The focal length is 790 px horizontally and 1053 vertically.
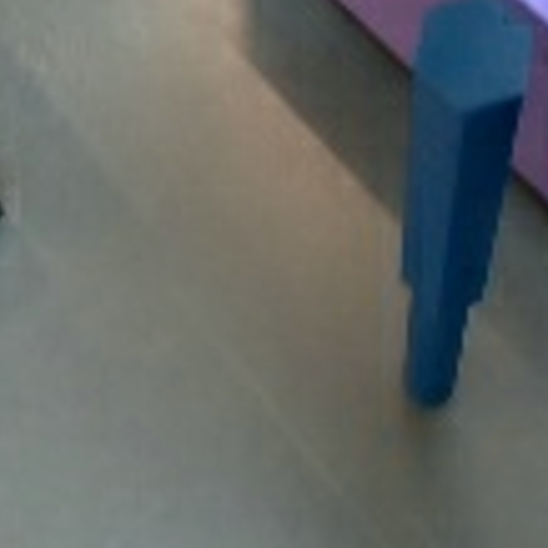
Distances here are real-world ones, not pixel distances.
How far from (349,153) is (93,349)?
0.089 metres

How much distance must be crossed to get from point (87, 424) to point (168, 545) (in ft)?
0.115

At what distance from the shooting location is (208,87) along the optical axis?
26.9 centimetres

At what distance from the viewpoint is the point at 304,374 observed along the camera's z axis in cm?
22.5

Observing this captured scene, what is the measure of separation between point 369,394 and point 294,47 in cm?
10.2

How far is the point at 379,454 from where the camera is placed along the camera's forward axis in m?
0.214

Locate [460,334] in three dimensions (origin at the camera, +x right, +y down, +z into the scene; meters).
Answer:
(0.046, 0.011, 0.189)

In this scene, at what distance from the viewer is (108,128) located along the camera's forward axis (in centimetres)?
26.6

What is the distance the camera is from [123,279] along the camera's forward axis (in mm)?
243

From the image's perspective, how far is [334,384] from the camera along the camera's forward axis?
0.223 meters

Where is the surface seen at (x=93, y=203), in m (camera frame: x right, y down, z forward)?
(-0.055, -0.017, 0.254)

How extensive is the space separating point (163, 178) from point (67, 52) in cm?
5.5

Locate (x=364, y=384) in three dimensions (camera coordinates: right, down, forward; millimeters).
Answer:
(26, 23, 222)

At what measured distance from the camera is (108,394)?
229mm

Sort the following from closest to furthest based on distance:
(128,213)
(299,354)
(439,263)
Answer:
(439,263) → (299,354) → (128,213)

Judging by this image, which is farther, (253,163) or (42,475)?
(253,163)

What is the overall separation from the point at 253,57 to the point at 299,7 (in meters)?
0.024

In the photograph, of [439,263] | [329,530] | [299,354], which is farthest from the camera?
[299,354]

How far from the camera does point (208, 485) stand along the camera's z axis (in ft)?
0.706

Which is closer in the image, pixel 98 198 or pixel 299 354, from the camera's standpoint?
pixel 299 354

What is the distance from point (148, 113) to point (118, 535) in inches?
4.14

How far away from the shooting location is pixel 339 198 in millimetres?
247

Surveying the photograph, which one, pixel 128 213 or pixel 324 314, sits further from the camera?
pixel 128 213
